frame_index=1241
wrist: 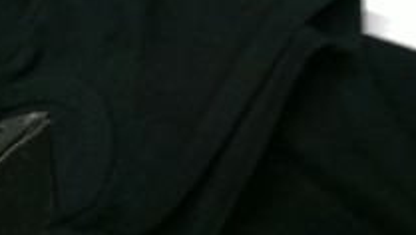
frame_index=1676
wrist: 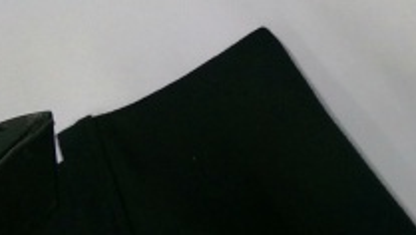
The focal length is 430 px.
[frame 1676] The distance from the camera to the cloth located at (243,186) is 175 millimetres.
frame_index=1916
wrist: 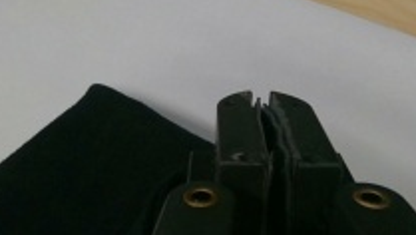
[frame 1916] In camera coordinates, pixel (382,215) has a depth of 72 millimetres.
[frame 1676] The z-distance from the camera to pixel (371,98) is 185 millimetres.
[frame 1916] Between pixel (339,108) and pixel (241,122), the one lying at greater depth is pixel (339,108).
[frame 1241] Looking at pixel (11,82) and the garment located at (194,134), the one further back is pixel (11,82).
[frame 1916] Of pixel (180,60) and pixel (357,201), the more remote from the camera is pixel (180,60).
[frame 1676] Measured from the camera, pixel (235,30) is 208 millimetres away.
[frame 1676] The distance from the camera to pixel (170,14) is 217 millimetres.
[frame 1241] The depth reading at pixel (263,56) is 196 millimetres.
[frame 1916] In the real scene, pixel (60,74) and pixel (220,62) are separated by 102 millimetres, point to point.
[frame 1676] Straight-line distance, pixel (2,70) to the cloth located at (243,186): 133 millimetres.
